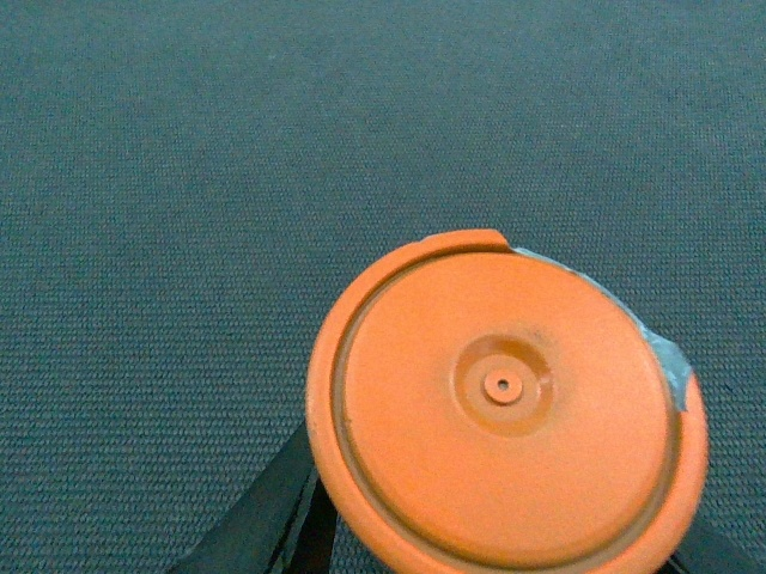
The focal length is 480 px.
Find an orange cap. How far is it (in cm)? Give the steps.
Position in the image: (498, 429)
Edge pixels: (306, 402), (701, 402)
Size in pixels = 701 - 306 = 395 px
Real size: about 5.5 cm
Depth = focal length * real size / size in pixels = 480 * 5.5 / 395 = 6.7 cm
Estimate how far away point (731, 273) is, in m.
0.163
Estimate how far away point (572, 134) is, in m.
0.206
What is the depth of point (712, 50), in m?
0.245
